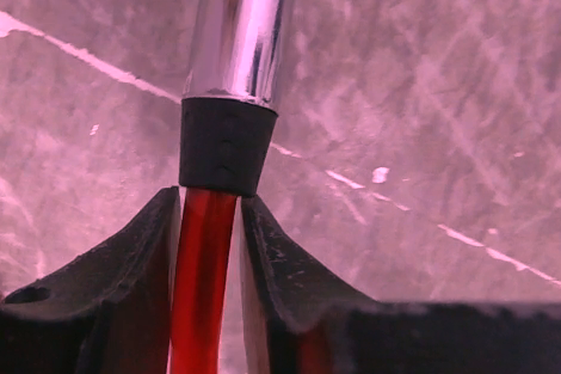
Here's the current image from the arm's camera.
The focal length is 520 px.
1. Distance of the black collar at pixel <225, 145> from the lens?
12.3 cm
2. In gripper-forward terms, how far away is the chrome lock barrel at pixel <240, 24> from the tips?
2.1 cm
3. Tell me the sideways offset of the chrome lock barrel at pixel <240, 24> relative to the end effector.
right by 0.8 cm
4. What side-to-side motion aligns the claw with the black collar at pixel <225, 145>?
right by 0.4 cm
